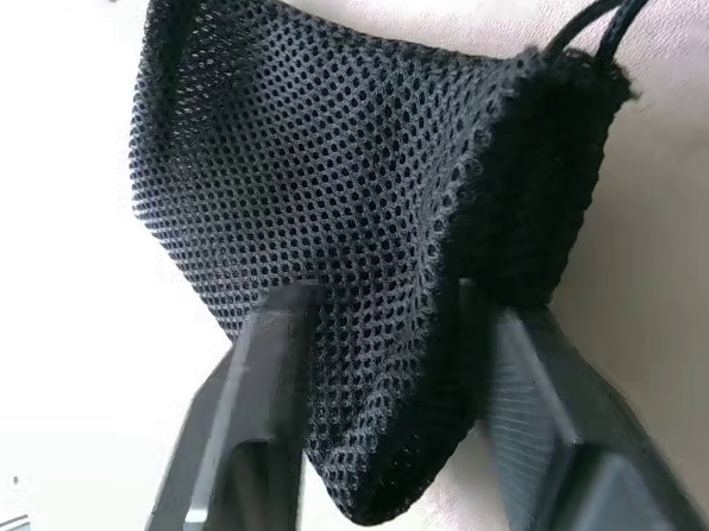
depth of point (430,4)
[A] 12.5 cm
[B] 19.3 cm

A

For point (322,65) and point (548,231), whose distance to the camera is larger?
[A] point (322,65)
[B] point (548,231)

A

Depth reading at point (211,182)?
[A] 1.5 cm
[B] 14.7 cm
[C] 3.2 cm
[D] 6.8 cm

B

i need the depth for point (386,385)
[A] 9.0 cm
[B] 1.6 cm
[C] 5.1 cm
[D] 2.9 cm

A

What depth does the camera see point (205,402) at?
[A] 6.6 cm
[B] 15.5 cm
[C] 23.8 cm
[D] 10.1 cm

A

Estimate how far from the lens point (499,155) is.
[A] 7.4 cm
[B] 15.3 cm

A

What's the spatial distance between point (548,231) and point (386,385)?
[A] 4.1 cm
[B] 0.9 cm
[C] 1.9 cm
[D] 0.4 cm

A

